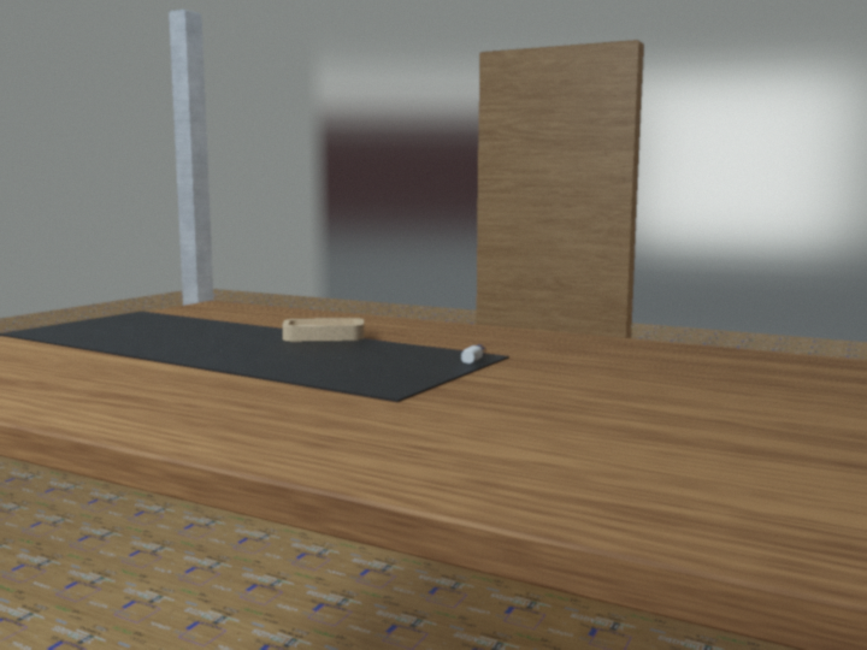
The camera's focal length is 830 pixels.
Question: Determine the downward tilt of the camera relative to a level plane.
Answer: 10 deg

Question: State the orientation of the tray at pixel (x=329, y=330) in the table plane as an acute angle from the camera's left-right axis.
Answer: 6 deg

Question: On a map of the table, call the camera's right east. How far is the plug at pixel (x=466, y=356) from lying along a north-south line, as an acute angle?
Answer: 23 deg

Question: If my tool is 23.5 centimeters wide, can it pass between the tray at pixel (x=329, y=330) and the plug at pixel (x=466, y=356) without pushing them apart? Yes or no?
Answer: No

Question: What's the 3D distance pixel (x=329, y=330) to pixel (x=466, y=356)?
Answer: 19.2 centimeters

